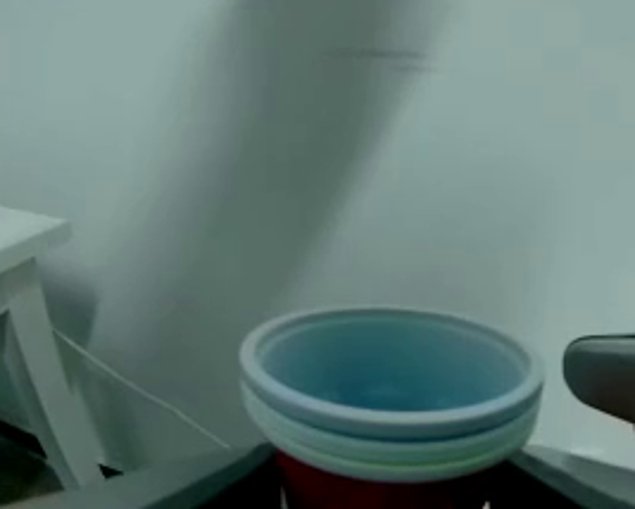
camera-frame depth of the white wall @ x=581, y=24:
30 cm.
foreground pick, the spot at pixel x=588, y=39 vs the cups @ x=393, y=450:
The cups @ x=393, y=450.
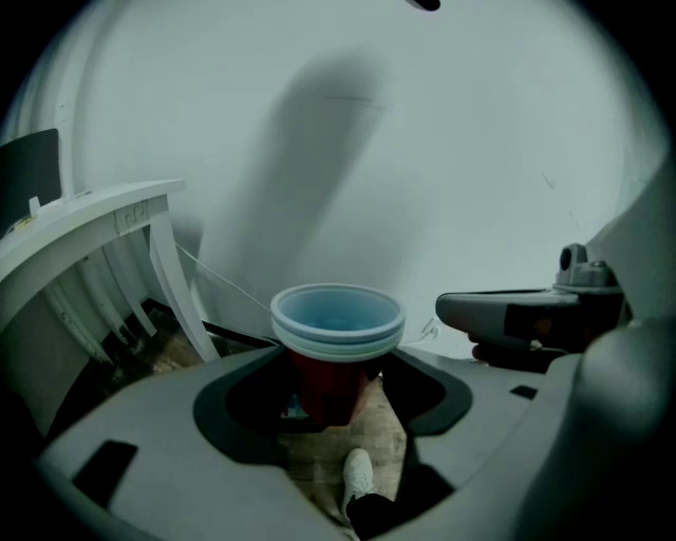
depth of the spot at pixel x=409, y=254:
43 cm.
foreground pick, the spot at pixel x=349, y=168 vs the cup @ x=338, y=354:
The cup @ x=338, y=354.
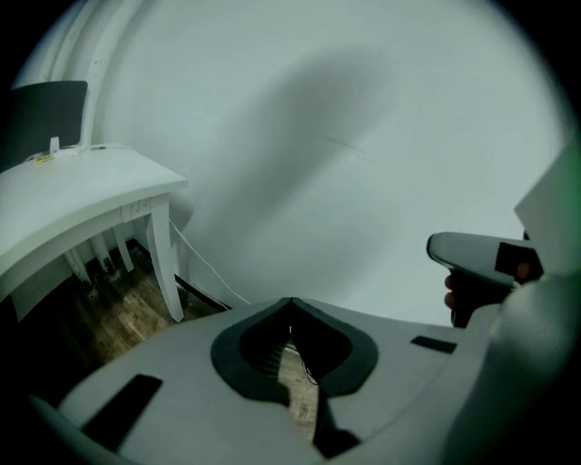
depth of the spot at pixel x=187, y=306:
62 cm.
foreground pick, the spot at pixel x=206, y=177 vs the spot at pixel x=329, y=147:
The spot at pixel x=329, y=147.
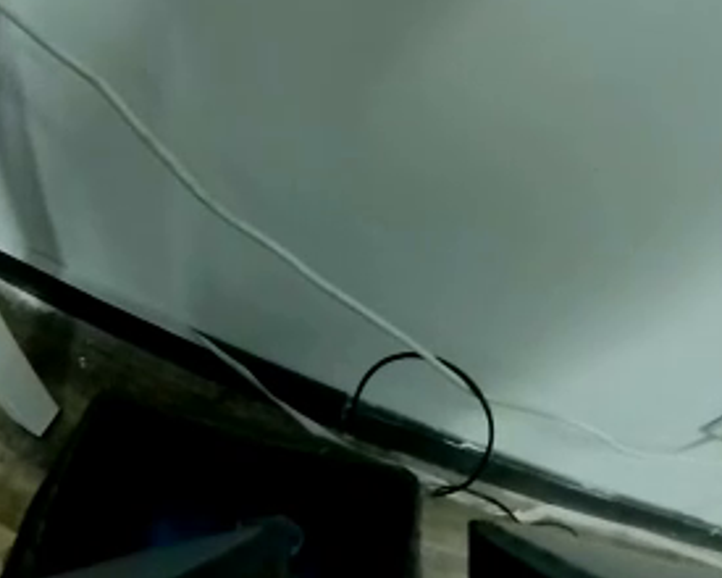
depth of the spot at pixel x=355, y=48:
25 cm.
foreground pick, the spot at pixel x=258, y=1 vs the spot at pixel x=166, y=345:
The spot at pixel x=258, y=1.
